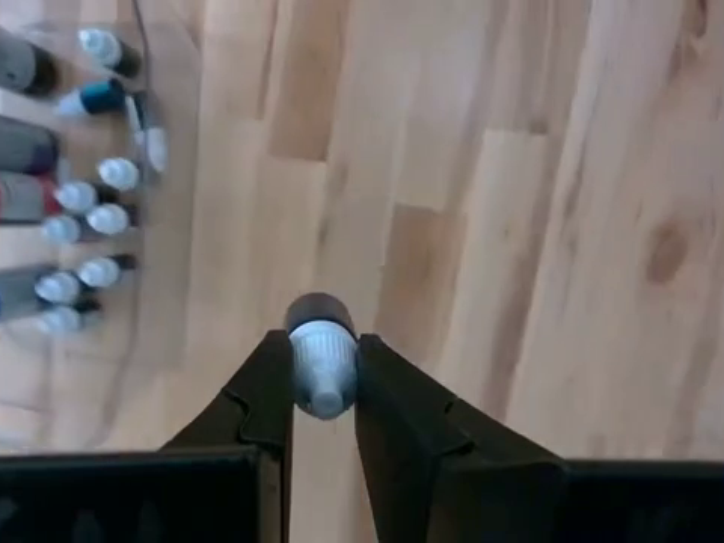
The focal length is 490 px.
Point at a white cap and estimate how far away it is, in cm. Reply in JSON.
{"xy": [323, 341], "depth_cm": 10.3}
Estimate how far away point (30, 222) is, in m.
0.311
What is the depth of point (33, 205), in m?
0.304
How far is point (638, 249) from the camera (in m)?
0.274
